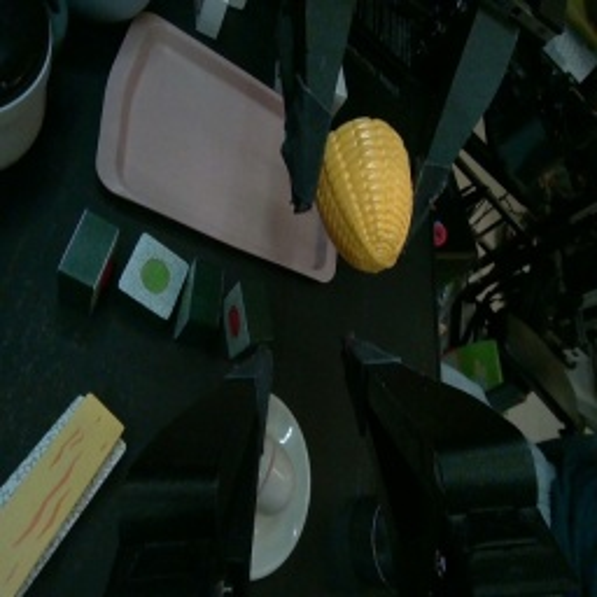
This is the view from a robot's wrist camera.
Question: Which is nearer to the camera, would you say: the point at (304, 551) or the pink tray near (199, 141)?
Answer: the point at (304, 551)

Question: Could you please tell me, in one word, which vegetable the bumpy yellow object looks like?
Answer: Corn

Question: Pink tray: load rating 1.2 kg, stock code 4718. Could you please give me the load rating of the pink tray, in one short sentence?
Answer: The pink tray's load rating is 1.2 kg.

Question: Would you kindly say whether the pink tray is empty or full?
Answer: It looks empty.

Question: How far back from the lens is the point at (150, 390)? A rough figure will do. Say it as you would aloud.
Answer: twenty-six centimetres

Question: How far back from the lens is the white plate near (299, 502)? A rough figure will do. Say it as you would aloud.
Answer: twenty-nine centimetres

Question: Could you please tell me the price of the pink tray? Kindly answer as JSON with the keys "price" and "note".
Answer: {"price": null, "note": "The price can't be told from the photo."}

